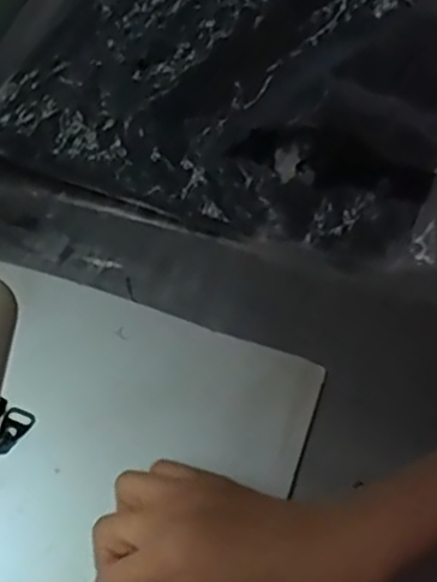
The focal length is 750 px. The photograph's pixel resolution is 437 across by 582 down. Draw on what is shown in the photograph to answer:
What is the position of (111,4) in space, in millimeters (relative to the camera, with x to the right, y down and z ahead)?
(-69, -185, 480)

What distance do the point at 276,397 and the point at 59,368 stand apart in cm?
12.1

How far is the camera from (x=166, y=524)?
31.6 cm

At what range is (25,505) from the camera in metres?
0.373

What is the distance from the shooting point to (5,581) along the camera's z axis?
356mm

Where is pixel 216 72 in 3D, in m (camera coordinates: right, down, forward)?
(-0.001, -0.139, 0.475)

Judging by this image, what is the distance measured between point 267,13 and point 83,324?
23.8 centimetres

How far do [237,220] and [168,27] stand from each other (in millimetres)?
138

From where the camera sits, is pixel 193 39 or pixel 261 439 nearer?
pixel 261 439

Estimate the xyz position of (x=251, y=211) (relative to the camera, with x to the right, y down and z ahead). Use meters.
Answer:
(0.020, -0.048, 0.445)

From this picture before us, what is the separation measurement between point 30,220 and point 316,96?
18.8cm

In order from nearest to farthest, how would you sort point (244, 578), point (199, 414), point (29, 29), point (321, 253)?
point (244, 578) → point (199, 414) → point (321, 253) → point (29, 29)

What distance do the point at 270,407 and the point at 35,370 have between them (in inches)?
5.13

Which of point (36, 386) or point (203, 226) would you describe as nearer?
point (36, 386)

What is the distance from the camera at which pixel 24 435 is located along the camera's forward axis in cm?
39.2

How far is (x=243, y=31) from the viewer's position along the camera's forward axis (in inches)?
19.12

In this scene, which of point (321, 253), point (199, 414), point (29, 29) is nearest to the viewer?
point (199, 414)

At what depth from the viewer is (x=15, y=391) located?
403 millimetres

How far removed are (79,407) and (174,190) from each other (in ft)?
0.462

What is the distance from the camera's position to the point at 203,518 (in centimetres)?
31.4

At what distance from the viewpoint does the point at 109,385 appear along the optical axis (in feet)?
1.343

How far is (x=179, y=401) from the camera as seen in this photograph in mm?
405

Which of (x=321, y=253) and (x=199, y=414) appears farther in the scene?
(x=321, y=253)
